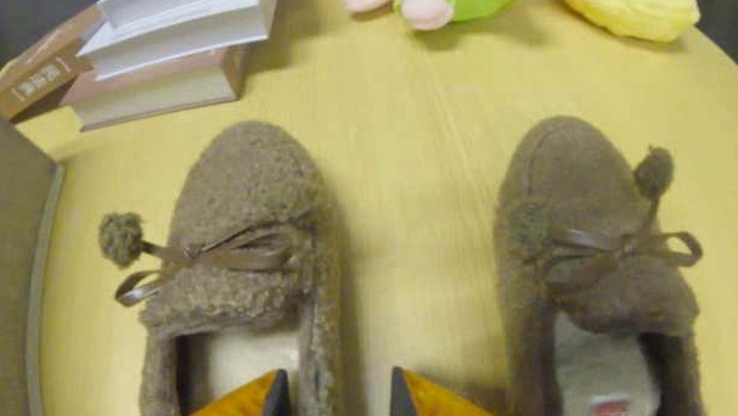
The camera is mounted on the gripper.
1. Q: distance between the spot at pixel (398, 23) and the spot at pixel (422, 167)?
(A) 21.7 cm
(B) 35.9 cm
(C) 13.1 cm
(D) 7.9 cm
A
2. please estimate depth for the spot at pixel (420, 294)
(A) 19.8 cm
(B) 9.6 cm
A
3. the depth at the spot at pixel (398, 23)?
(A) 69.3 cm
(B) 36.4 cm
B
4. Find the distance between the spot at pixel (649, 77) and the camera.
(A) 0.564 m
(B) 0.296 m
B
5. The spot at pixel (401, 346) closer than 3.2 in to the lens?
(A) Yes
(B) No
B
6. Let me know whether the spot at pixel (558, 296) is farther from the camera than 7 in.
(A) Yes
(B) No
B
